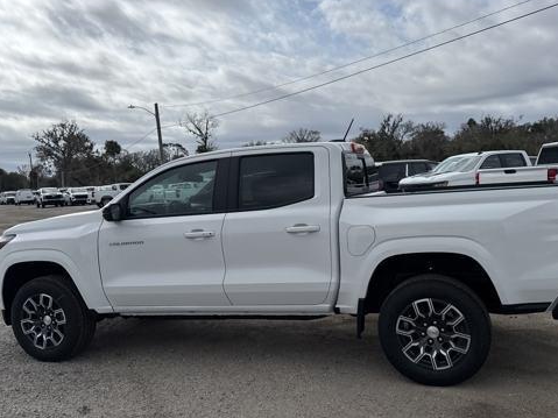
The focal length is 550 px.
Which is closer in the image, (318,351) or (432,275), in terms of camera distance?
(432,275)

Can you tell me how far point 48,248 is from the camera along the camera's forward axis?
5.25m

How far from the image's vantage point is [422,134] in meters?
58.7

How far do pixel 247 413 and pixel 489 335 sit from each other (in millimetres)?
1850

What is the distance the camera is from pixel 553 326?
550 cm

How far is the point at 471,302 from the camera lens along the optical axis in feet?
13.0

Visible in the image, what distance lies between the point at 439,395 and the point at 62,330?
3.40 meters

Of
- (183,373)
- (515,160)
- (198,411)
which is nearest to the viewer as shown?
(198,411)

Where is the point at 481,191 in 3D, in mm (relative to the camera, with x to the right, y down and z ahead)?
(1500, -130, 4021)

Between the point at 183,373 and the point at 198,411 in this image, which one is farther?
the point at 183,373

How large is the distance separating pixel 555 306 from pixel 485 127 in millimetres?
58547

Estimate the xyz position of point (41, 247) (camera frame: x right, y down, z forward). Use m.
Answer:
(-2.19, 0.36, 5.26)

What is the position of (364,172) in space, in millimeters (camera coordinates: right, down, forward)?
(783, -332, 5058)

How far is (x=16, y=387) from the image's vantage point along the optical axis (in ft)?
15.5

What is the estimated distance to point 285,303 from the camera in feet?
15.0

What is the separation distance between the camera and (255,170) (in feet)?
15.9

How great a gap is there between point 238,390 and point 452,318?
1.76 meters

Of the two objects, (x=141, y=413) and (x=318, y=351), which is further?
(x=318, y=351)

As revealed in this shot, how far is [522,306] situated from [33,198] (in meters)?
78.4

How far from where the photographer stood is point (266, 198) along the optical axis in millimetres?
4720

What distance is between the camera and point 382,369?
461 centimetres

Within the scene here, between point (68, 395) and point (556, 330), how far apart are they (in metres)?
4.54

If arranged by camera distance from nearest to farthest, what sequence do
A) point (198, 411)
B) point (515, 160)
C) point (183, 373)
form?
1. point (198, 411)
2. point (183, 373)
3. point (515, 160)
